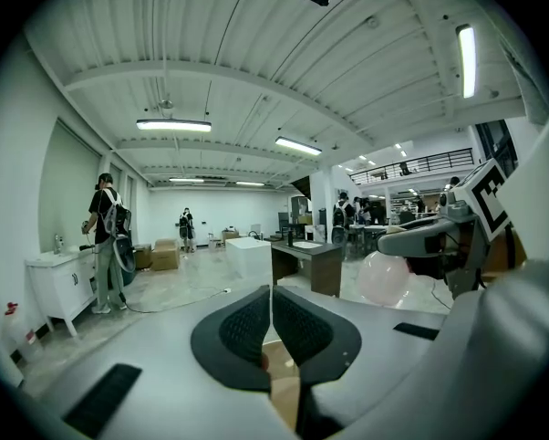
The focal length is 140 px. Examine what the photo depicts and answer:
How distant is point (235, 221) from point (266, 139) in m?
3.48

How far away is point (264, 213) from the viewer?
233.56 inches

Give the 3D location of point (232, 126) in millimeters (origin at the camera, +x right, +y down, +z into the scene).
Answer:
(-844, -1900, 2374)

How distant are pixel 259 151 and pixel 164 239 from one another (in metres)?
3.65

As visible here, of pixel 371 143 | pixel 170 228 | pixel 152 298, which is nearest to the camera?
pixel 152 298

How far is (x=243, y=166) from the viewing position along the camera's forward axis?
15.007ft

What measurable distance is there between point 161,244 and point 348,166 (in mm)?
6575

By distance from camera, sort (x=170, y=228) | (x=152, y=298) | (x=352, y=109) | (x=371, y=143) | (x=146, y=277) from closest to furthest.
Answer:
(x=152, y=298), (x=352, y=109), (x=146, y=277), (x=371, y=143), (x=170, y=228)

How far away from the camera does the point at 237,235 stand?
17.789 feet

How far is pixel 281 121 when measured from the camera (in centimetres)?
235.7

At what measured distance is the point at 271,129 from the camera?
260.3 cm

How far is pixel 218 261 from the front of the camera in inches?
140.56

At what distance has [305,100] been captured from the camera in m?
1.66

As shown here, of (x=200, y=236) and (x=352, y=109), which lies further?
(x=200, y=236)

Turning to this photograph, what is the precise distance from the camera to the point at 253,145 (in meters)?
3.25

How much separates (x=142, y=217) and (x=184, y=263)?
2.46m

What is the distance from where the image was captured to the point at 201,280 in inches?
91.22

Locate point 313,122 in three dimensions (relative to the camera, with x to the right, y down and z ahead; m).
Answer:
(0.801, -1.967, 2.385)

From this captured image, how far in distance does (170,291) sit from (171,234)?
12.027 ft

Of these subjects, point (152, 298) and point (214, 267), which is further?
point (214, 267)

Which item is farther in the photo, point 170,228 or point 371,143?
point 170,228

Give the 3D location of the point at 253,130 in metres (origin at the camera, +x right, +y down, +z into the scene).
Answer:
(-0.443, -1.917, 2.579)

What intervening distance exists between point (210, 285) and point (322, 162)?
15.206 ft
